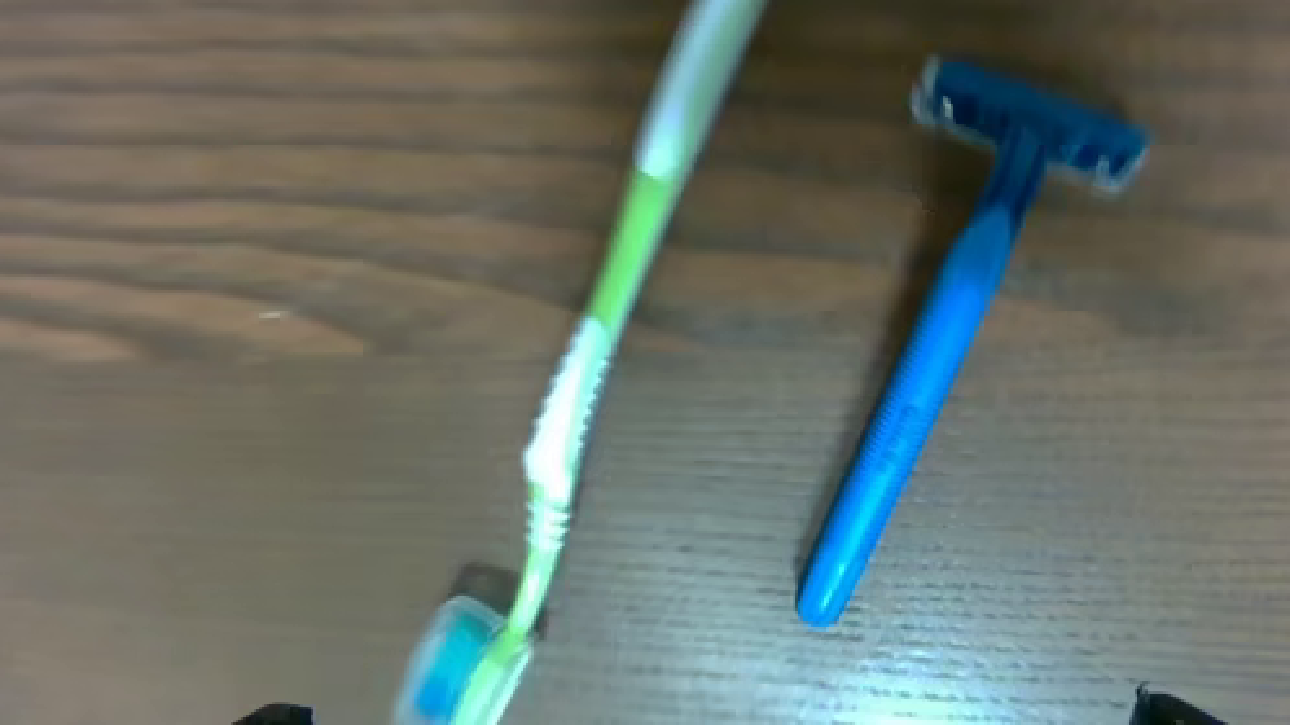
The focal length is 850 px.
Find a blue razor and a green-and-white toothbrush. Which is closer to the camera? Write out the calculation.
Blue razor: at (1047, 133), depth ≈ 15.1 cm
Green-and-white toothbrush: at (472, 653), depth ≈ 19.2 cm
Compare the depths: 15.1 < 19.2
Answer: blue razor
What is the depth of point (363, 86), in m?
0.181
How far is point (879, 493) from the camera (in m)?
0.167
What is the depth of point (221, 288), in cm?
19.6
